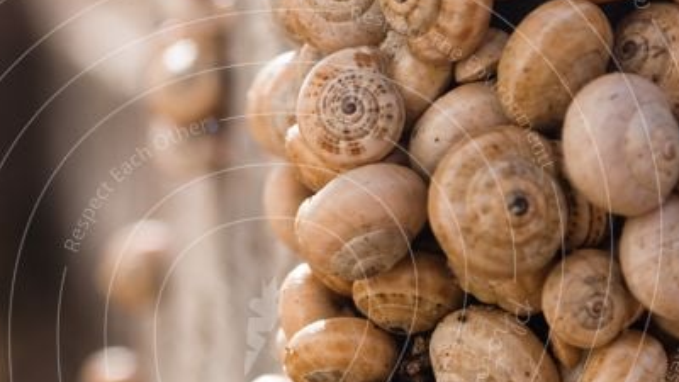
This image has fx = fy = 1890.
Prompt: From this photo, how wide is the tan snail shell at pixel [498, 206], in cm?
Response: About 1.7 cm.

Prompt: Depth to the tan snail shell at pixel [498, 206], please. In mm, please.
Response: I'd estimate 211 mm.

